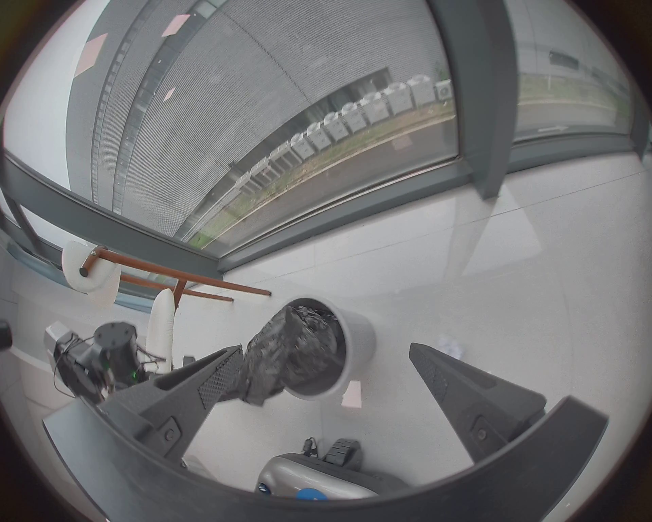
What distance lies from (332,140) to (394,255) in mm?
408

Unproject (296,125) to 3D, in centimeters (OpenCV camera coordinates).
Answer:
(-8.0, -38.2, 41.3)

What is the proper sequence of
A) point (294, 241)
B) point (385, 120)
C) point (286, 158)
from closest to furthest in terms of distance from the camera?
point (385, 120)
point (286, 158)
point (294, 241)

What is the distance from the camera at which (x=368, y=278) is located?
1.901 feet

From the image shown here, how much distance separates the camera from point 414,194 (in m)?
0.542

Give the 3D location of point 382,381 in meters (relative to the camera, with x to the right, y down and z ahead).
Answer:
(0.170, 0.352, 0.447)

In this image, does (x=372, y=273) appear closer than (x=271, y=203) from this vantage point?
Yes

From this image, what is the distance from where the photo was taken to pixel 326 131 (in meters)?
0.438

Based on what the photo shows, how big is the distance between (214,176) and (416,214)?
0.729 meters

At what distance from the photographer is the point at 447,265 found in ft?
1.490

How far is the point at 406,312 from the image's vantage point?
1.572 ft

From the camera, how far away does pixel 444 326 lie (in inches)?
16.17

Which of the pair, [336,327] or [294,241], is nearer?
[336,327]

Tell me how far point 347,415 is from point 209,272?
111.5 cm

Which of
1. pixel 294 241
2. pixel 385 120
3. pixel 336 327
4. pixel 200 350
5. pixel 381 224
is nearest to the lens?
pixel 336 327

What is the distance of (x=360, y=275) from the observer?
1.962ft

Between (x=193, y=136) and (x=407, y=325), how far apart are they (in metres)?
0.843

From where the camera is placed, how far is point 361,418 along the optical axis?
43.3 centimetres

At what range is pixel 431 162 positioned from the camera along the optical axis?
0.511m

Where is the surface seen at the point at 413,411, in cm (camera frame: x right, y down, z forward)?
(24.6, 41.8, 37.1)

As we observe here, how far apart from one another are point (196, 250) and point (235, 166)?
0.745m

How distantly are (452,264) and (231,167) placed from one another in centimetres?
76.9

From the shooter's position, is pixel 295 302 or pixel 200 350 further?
pixel 200 350
